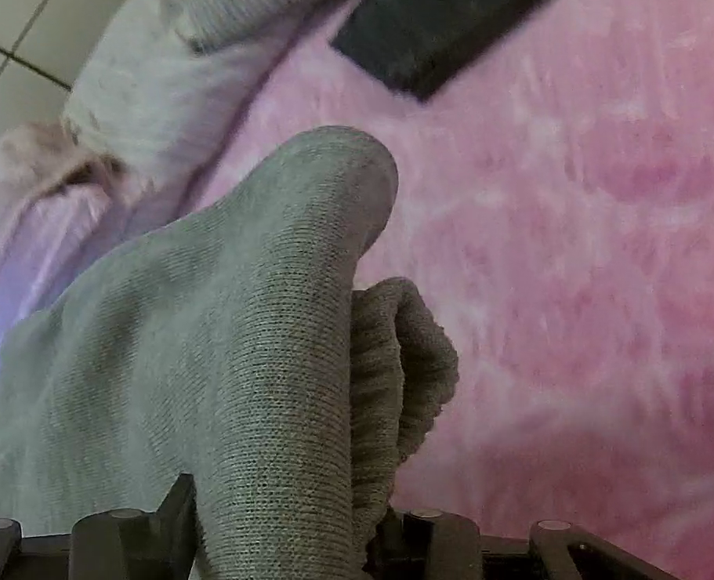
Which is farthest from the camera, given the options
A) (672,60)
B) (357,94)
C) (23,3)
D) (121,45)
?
(23,3)

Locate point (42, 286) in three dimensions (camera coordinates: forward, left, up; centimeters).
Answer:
(72.2, 43.0, 1.2)

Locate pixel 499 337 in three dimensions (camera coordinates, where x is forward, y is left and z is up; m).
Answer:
(0.427, -0.107, -0.034)

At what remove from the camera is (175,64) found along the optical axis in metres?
0.797

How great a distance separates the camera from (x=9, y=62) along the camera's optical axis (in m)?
1.774

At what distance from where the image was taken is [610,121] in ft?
1.419

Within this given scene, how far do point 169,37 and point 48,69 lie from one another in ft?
4.582

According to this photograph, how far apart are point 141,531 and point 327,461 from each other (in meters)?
0.035

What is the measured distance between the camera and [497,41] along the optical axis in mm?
554

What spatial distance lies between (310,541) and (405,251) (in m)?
0.449

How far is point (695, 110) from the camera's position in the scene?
1.243 feet

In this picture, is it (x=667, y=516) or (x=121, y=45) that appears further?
(x=121, y=45)

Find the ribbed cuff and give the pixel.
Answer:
(404, 370)

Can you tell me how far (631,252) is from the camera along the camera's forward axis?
1.249 feet

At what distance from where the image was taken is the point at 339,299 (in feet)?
0.389

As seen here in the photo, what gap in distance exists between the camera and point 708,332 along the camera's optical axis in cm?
32.1

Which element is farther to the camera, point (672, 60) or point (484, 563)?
point (672, 60)

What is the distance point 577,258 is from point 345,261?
0.329 meters
